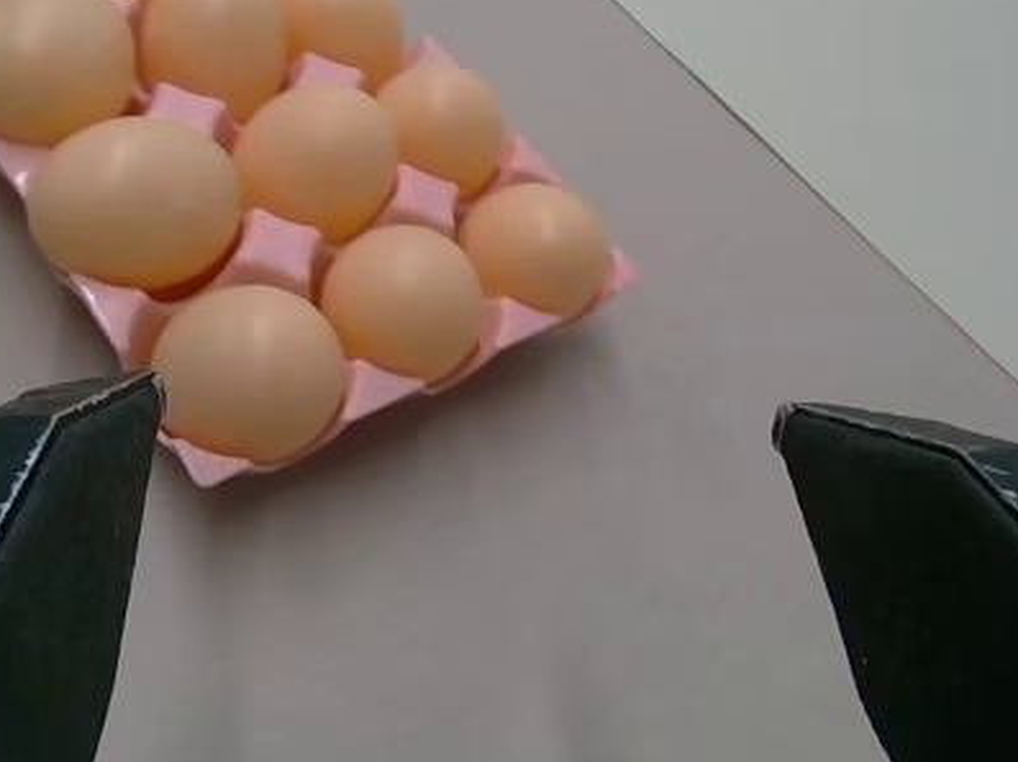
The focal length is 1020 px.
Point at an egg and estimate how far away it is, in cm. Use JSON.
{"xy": [250, 357], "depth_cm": 21.0}
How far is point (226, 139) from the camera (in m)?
0.264
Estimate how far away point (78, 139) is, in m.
0.229
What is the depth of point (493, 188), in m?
0.290
